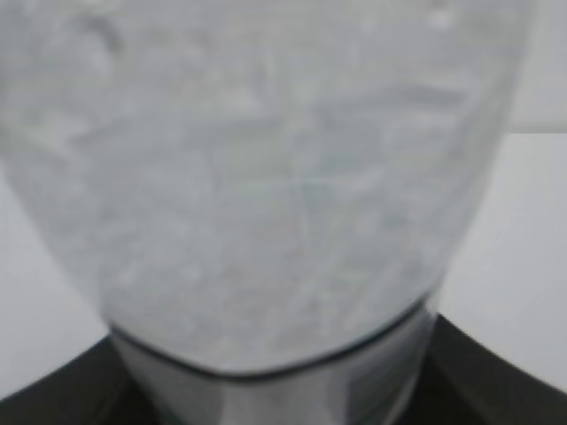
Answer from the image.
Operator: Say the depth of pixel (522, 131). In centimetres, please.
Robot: Somewhere near 43.7 centimetres.
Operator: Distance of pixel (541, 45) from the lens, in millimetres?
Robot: The depth is 403 millimetres.
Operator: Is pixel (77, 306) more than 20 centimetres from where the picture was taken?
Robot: Yes
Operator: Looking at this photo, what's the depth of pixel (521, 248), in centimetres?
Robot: Maybe 30.1 centimetres.
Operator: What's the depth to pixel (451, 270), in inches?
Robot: I'd estimate 11.4 inches.
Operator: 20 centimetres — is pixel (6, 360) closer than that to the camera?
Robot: No
